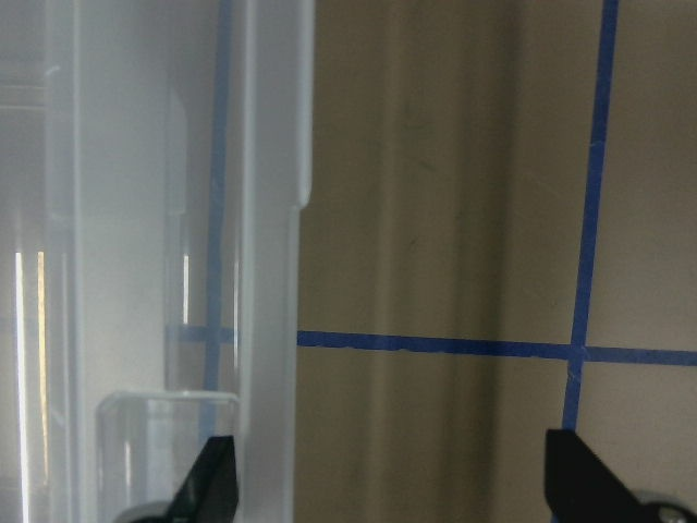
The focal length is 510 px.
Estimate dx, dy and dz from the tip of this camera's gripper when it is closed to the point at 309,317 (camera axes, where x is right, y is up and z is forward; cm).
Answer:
(-3.8, 2.2, 16.2)

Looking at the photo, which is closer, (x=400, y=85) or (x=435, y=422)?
(x=400, y=85)

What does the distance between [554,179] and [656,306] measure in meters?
0.11

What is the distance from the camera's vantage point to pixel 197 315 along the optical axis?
1.038ft

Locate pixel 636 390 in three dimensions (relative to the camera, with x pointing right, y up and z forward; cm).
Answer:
(19.0, -8.6, 33.5)

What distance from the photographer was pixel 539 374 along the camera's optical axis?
33.2 cm

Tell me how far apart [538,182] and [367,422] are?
18.9 centimetres

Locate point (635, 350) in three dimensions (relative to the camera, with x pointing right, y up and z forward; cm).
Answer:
(18.7, -5.8, 33.2)

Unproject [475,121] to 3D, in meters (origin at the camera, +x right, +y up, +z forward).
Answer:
(0.077, 0.087, 0.314)

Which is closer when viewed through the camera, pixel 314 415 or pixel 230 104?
pixel 230 104

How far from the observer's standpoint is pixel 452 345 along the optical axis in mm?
328

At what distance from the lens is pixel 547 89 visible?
0.31m

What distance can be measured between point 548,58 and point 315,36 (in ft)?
0.47

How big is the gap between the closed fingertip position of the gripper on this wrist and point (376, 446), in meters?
0.18

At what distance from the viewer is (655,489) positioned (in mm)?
342

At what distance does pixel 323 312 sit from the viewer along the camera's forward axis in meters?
0.32

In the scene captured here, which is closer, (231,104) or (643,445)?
(231,104)

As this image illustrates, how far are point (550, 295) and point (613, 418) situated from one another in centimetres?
9.5

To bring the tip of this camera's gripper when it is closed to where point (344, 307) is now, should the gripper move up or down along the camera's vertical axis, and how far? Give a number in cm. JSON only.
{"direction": "up", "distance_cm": 2.8}

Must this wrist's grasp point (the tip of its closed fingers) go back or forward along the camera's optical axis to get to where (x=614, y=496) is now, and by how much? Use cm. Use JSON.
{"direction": "back", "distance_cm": 5.0}

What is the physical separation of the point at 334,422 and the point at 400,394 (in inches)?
1.81

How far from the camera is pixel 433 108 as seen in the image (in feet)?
1.03

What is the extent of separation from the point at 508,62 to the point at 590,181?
0.09 metres

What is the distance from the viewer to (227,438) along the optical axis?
0.467 ft

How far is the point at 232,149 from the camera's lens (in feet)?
1.01
